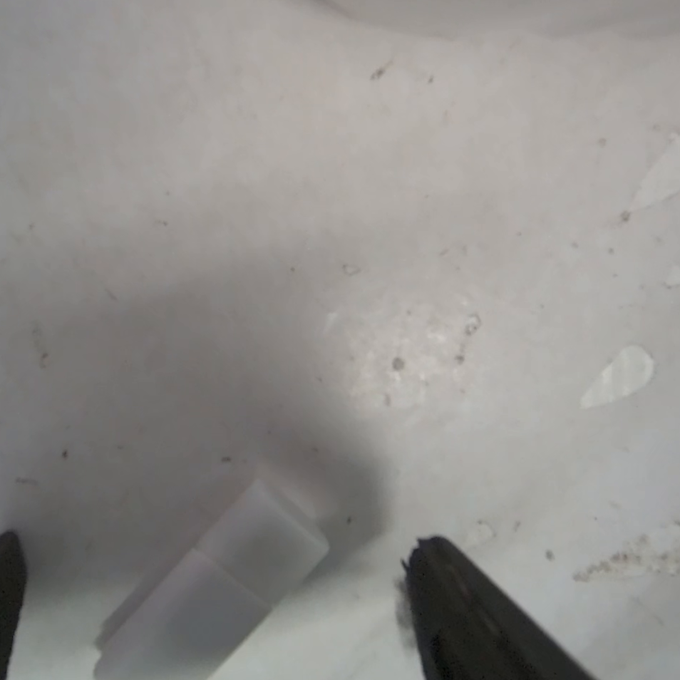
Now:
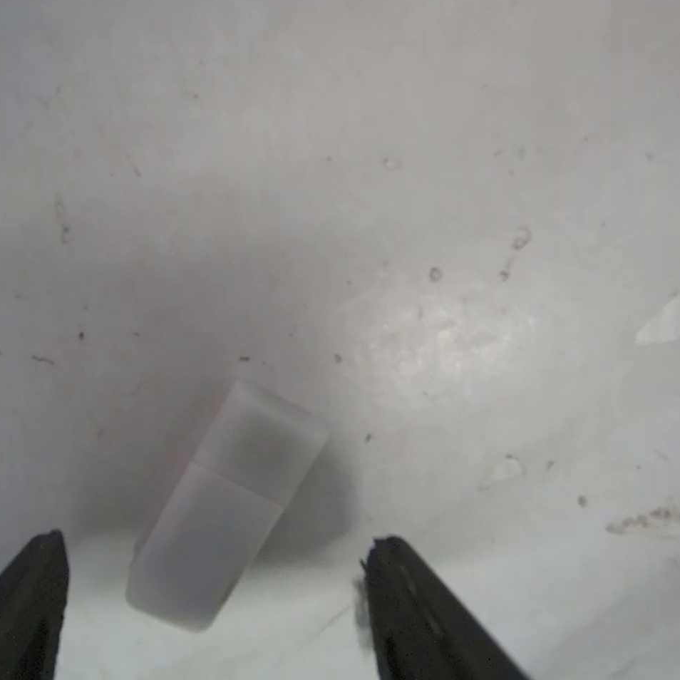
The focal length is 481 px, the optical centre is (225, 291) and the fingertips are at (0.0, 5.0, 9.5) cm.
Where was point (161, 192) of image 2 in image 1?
[136, 312]
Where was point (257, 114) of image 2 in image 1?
[223, 234]
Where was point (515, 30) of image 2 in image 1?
[449, 145]
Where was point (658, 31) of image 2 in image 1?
[571, 139]
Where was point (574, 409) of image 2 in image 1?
[533, 472]
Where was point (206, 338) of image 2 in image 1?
[188, 444]
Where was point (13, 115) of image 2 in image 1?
out of view
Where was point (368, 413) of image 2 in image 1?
[347, 497]
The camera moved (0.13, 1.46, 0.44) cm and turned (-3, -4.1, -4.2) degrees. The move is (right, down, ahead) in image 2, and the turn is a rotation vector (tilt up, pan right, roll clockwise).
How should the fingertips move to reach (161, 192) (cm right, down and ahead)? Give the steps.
In image 1: (136, 312)
Lens distortion: small
With the camera's turn undone = (136, 312) rotated by (3, 4.1, 4.2) degrees = (171, 281)
Disparity in y = 281 - 192 = 89 px
Pixels from centre = 281 - 291 = -10 px
Depth = (focal length * move down - pixels from centre * move ahead) / disparity = (481 * 1.46 - (-10) * 0.44) / 89 = (702.26 - (-4.4)) / 89 = 706.66 / 89 = 7.9 cm
Right of the camera = (x - centre x) * depth / focal length = (161 - 225) * 7.9 / 481 = -1.1 cm
Down from the camera = (y - centre y) * depth / focal length = (192 - 291) * 7.9 / 481 = -1.6 cm
From the fingertips = (right, down, depth) - fingertips = (-1.1, -1.6, 7.9) - (0.0, 5.0, 9.5) = (-1.1, -6.6, -1.6) cm
Between the fingers? no
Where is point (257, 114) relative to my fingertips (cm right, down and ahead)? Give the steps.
In image 1: (223, 234)
Lens distortion: small
With the camera's turn undone = (223, 234) rotated by (3, 4.1, 4.2) degrees = (263, 209)
Disparity in y = 209 - 114 = 95 px
Pixels from centre = 209 - 291 = -82 px
Depth = (focal length * move down - pixels from centre * move ahead) / disparity = (481 * 1.46 - (-82) * 0.44) / 95 = (702.26 - (-36.08)) / 95 = 738.34 / 95 = 7.8 cm
Right of the camera ~ 0.5 cm
Down from the camera ~ -2.7 cm
From the fingertips = (right, down, depth) - fingertips = (0.5, -2.7, 7.8) - (0.0, 5.0, 9.5) = (0.5, -7.7, -1.7) cm
Between the fingers? no
